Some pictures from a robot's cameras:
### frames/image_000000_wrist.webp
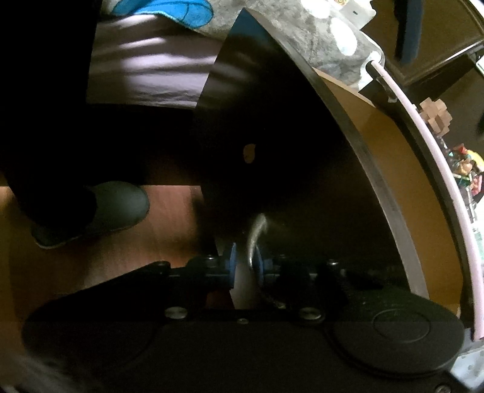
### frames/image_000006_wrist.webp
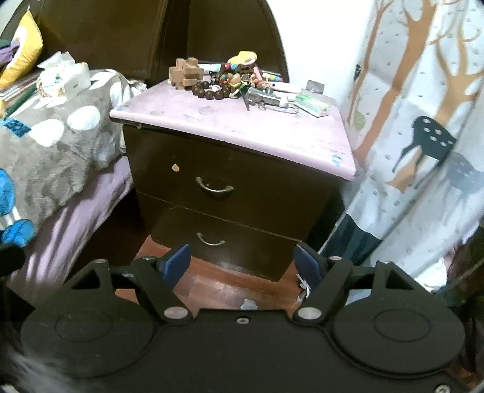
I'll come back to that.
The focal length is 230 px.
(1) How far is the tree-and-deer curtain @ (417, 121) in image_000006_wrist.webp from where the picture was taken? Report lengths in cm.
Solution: The tree-and-deer curtain @ (417, 121) in image_000006_wrist.webp lies at roughly 23.7 cm from the camera.
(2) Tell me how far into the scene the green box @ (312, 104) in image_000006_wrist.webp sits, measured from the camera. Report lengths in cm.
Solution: The distance from the camera to the green box @ (312, 104) in image_000006_wrist.webp is 45.6 cm.
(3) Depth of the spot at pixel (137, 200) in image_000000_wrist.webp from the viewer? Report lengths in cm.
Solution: Relative to the camera, the spot at pixel (137, 200) in image_000000_wrist.webp sits at a depth of 39.8 cm.
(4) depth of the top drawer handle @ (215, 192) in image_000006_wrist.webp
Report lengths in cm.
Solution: From the lens, the top drawer handle @ (215, 192) in image_000006_wrist.webp is about 43.2 cm away.
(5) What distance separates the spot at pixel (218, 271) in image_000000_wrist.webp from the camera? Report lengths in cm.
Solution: The spot at pixel (218, 271) in image_000000_wrist.webp appears at a camera distance of 8.8 cm.
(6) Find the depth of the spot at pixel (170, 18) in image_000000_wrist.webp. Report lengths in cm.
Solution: The spot at pixel (170, 18) in image_000000_wrist.webp lies at roughly 17.4 cm from the camera.
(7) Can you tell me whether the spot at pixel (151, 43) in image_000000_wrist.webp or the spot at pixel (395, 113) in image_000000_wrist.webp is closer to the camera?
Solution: Depth-wise, of the spot at pixel (151, 43) in image_000000_wrist.webp and the spot at pixel (395, 113) in image_000000_wrist.webp, the nearer is the spot at pixel (151, 43) in image_000000_wrist.webp.
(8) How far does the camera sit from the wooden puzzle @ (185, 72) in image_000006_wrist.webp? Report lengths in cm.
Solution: In camera coordinates, the wooden puzzle @ (185, 72) in image_000006_wrist.webp has a depth of 43.2 cm.
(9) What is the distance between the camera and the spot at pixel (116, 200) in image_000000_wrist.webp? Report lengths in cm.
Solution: From the lens, the spot at pixel (116, 200) in image_000000_wrist.webp is about 36.4 cm away.
